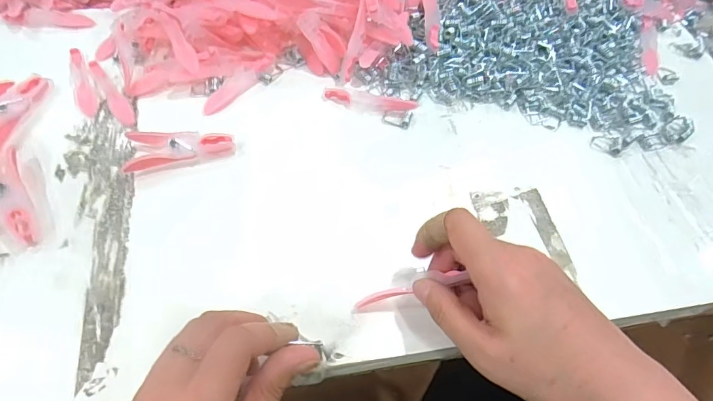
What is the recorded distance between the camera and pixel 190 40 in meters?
0.36

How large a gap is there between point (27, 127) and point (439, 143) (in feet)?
1.04

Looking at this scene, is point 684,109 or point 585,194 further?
point 684,109

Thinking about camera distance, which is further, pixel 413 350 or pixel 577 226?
pixel 577 226

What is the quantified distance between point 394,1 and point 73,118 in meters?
0.29

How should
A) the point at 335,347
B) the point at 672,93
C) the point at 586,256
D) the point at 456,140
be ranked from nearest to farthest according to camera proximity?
the point at 335,347 → the point at 586,256 → the point at 456,140 → the point at 672,93

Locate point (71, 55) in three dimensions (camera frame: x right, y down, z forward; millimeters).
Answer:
(-244, -124, 366)

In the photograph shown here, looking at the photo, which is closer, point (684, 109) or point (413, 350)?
point (413, 350)

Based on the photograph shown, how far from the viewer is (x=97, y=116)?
0.34m

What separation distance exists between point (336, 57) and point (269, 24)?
0.213 feet

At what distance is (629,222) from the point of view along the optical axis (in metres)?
0.32

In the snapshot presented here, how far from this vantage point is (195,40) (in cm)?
36.4

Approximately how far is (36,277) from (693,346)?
1299mm

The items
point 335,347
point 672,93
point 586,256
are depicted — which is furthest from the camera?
point 672,93

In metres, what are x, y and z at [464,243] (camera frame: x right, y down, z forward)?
(0.057, 0.023, 0.226)

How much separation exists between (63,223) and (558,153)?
37.2cm

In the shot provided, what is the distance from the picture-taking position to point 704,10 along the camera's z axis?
0.51 m

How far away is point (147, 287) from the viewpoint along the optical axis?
271mm

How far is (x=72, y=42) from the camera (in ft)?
1.25

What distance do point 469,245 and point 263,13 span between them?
0.27 metres

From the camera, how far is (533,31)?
40.3cm

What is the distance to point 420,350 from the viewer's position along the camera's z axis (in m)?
0.26

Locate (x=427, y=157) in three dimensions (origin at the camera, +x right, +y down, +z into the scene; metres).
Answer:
(0.057, -0.034, 0.341)
